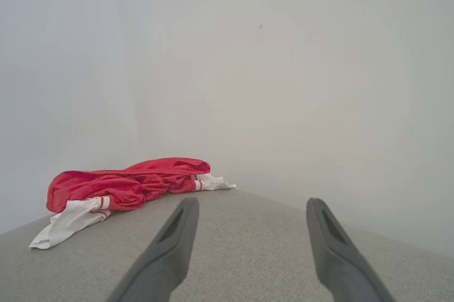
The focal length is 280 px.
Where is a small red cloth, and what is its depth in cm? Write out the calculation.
Position in the image: (156, 178)
Endpoints: (47, 197), (192, 178)
Apparent size = √((192 − 47)² + (197 − 178)²) = 146 px
Actual size ≈ 26.8 cm
Depth = focal length × actual size / apparent size = 280 × 26.8 / 146 = 51.4 cm
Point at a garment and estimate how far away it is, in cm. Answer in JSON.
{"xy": [87, 194], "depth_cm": 47.4}
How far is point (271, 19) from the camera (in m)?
0.588
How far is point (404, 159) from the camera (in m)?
0.528
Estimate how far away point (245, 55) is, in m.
0.656
